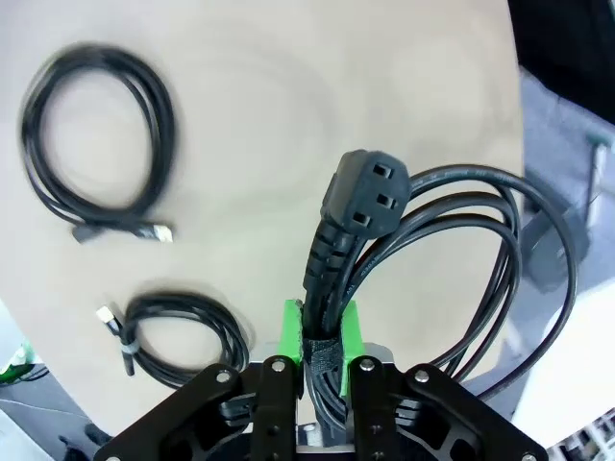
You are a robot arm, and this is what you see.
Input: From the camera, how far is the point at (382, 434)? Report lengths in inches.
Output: 2.9 in
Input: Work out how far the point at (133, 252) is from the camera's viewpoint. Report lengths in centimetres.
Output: 28.9 cm
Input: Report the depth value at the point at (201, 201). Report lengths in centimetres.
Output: 27.4 cm
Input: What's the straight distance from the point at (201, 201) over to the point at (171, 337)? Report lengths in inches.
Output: 6.2 in
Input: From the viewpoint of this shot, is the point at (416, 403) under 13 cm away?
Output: yes
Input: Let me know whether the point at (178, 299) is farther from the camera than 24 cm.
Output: yes
